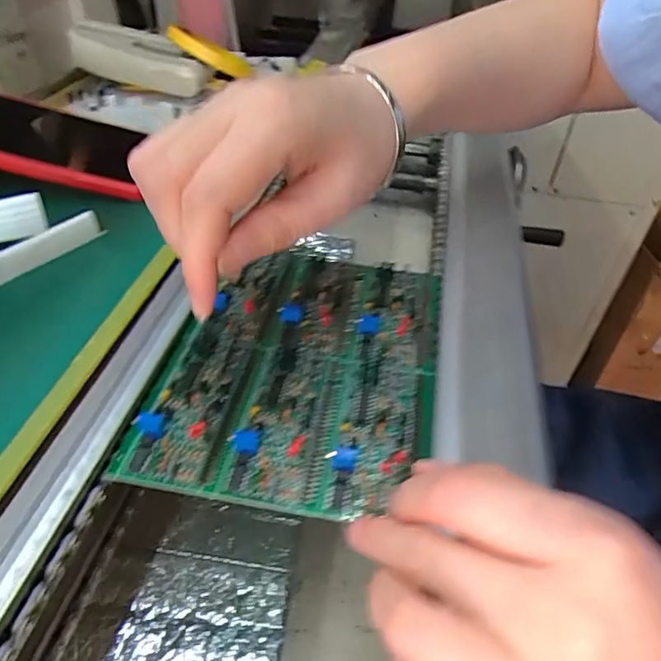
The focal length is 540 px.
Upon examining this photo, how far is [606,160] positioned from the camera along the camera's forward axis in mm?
816

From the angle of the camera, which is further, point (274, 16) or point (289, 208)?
point (274, 16)

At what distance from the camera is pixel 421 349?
275mm

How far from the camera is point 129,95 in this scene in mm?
456

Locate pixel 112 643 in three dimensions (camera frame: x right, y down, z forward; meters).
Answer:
(-0.103, 0.148, 0.253)

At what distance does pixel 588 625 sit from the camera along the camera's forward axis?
0.397 feet

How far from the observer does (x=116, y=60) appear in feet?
1.427

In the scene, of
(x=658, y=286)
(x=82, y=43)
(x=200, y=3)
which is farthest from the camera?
(x=658, y=286)

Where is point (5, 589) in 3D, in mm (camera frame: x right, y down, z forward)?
(-105, 84, 173)

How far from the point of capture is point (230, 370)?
10.07 inches

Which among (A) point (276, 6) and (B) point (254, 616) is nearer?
(B) point (254, 616)

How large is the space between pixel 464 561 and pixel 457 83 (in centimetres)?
21.2

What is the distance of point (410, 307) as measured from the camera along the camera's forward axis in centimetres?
29.7

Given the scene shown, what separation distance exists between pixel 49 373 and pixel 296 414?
15.0 cm

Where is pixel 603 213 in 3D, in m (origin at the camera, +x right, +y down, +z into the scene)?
(0.451, -0.194, 0.885)

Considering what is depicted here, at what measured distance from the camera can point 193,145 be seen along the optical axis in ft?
0.572

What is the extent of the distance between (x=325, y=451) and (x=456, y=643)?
0.338 ft

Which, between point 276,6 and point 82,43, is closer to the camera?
point 82,43

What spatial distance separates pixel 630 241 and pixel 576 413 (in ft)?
1.918

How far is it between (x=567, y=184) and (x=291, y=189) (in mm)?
773

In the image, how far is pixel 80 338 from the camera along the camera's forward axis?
298 millimetres

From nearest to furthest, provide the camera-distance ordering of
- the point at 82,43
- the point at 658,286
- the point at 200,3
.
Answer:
the point at 82,43, the point at 200,3, the point at 658,286

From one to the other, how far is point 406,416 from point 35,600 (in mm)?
154
